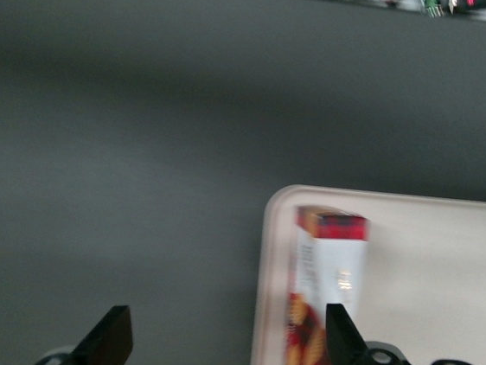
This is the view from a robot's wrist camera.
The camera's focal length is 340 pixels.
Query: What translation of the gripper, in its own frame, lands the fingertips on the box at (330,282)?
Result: Right: 7.6 centimetres, then down: 2.9 centimetres, then forward: 9.9 centimetres.
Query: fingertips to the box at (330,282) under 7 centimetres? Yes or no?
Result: No.
